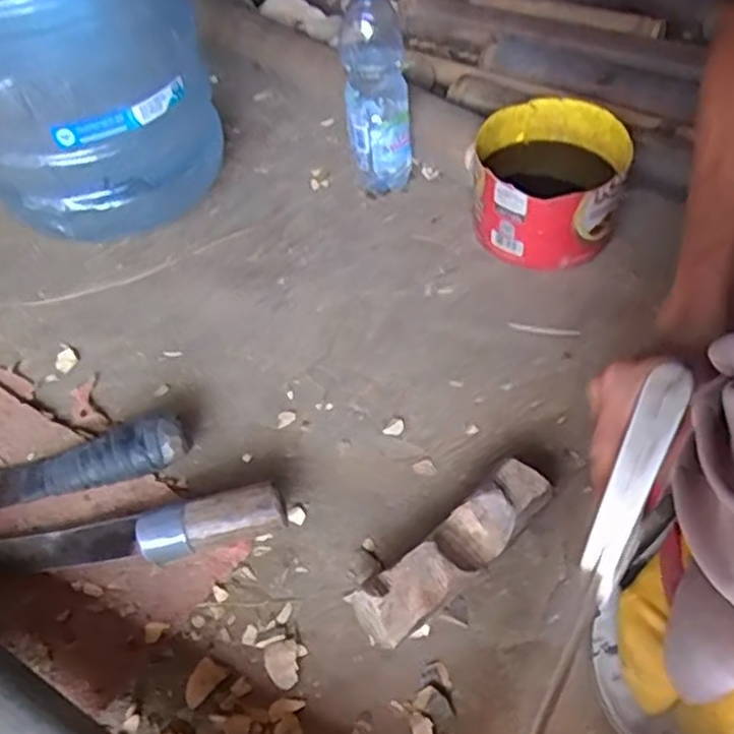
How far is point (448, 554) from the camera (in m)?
0.522
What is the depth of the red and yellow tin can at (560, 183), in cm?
77.6
